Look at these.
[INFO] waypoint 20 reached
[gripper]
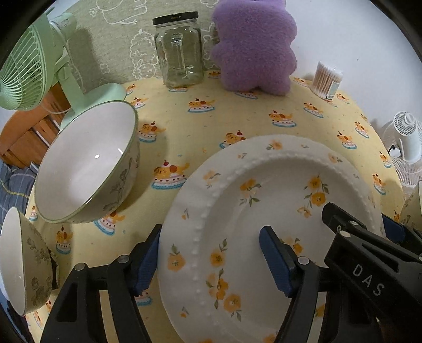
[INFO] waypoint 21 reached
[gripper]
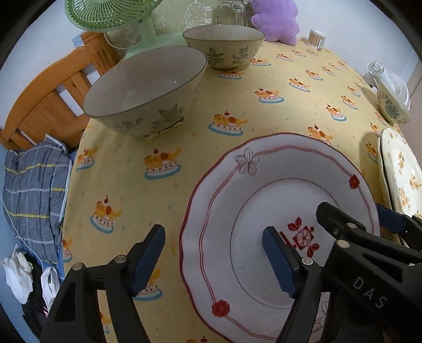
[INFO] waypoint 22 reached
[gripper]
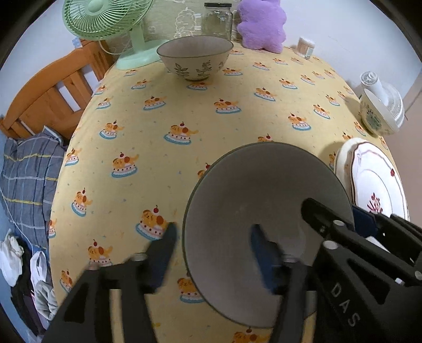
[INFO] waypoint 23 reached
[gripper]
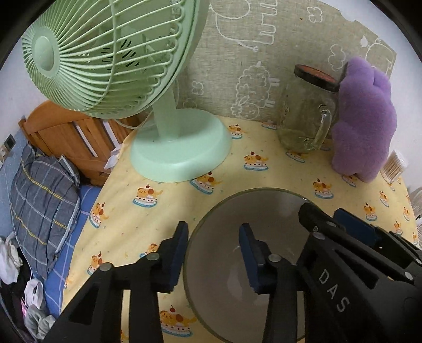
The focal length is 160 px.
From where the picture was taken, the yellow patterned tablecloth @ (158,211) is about 0.193 metres away.
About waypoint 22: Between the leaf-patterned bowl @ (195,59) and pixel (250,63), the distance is 0.179 metres.
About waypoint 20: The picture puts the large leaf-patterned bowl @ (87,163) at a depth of 0.140 metres.
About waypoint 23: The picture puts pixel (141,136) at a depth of 0.253 metres.
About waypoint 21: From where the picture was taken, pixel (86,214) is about 0.137 metres away.
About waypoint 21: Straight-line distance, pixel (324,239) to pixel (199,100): 0.209 metres.
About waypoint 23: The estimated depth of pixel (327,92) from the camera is 0.148 metres.
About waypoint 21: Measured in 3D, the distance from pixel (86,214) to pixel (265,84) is 0.293 metres.
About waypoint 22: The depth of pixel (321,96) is 0.254 metres.
